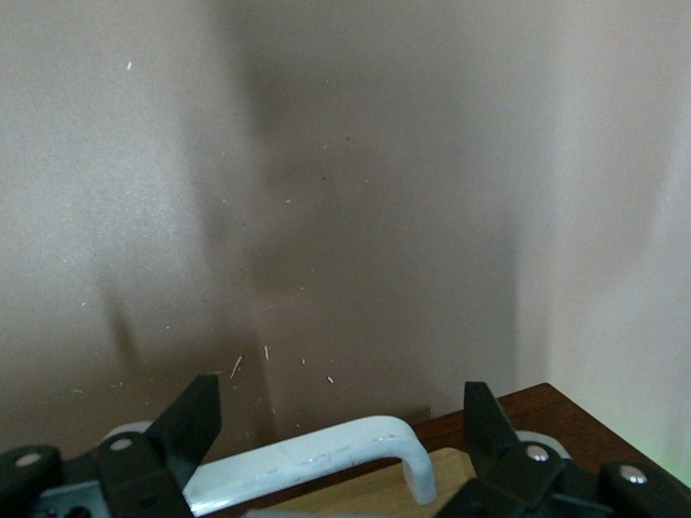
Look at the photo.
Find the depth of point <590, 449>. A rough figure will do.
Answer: 9 in
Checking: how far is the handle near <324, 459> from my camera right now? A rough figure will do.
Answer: 5 in
